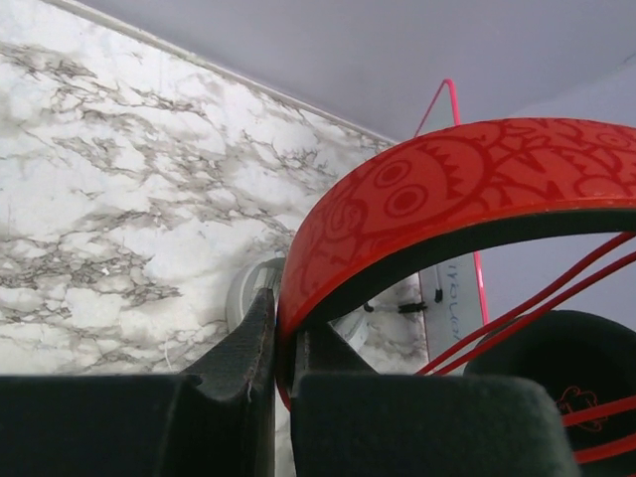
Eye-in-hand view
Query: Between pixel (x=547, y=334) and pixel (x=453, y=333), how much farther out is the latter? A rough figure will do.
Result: 18 in
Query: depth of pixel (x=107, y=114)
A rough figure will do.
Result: 20 in
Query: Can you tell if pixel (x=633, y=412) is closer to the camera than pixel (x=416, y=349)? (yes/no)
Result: yes
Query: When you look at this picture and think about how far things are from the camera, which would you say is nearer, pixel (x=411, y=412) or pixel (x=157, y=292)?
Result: pixel (x=411, y=412)
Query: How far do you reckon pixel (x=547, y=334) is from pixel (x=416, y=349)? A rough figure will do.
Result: 26 in
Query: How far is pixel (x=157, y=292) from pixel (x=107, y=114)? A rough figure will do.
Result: 9 in
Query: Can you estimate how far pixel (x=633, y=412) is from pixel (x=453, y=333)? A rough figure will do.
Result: 19 in
